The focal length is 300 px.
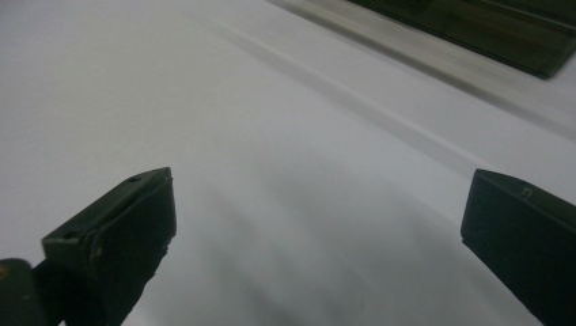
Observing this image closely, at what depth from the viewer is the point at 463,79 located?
208 millimetres

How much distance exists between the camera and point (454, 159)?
0.545ft

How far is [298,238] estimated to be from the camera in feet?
0.46

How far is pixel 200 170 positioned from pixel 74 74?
139 mm

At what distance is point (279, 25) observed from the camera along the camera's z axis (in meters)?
0.25

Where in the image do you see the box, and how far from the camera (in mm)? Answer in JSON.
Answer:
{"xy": [489, 26], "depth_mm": 210}

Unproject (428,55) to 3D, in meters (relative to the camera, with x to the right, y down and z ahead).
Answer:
(0.108, -0.082, 0.224)

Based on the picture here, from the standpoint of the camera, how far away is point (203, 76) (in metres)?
0.21

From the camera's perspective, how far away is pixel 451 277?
12.9 centimetres

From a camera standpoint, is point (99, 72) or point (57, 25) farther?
point (57, 25)

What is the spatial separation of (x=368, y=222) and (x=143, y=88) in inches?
6.80

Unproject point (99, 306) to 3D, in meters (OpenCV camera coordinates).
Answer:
(-0.037, 0.028, 0.057)

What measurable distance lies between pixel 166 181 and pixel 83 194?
0.11 metres

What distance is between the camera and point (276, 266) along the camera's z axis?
0.13 m

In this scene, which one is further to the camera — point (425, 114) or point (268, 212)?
point (425, 114)

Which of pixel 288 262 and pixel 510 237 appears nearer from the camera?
pixel 510 237

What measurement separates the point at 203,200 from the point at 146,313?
55 millimetres

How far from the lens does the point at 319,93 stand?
0.20m
